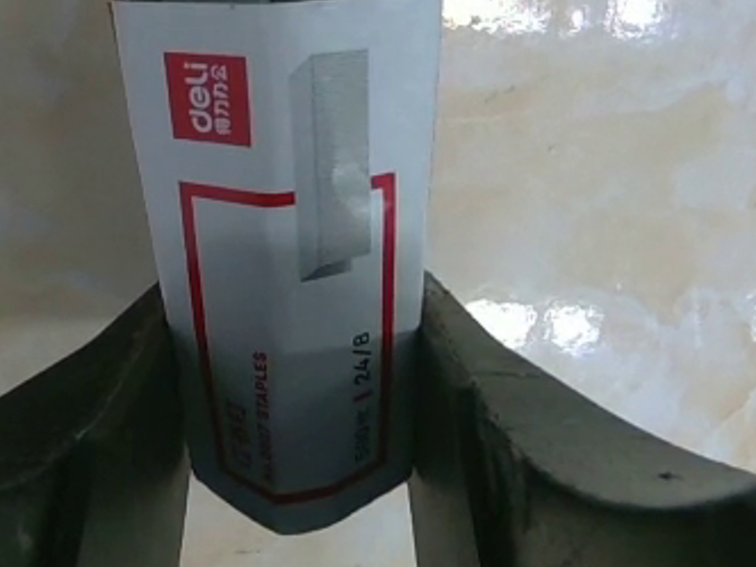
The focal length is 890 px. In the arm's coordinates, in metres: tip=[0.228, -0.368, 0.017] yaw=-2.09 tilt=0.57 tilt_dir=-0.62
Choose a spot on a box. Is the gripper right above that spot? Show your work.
Box: at (281, 117)
Spot straight below the gripper: (295, 291)
Error right in the picture ≈ -0.003 m
Error up in the picture ≈ 0.041 m
Picture right, in the arm's axes = (cos(yaw), sin(yaw)) = (cos(-2.09), sin(-2.09)) = (-0.496, -0.868)
Picture up, in the arm's axes = (-sin(yaw), cos(yaw)) = (0.868, -0.496)
Move = error right × picture right + error up × picture up = -0.003 × (-0.496, -0.868) + 0.041 × (0.868, -0.496) = (0.037, -0.018) m
Target = tip + move = (0.228, -0.368) + (0.037, -0.018) = (0.265, -0.386) m
Length of the move = √(0.037² + (-0.018)²) = 0.041 m
Lined up (within 0.02 m)? 0.041 ≥ 0.02, so no
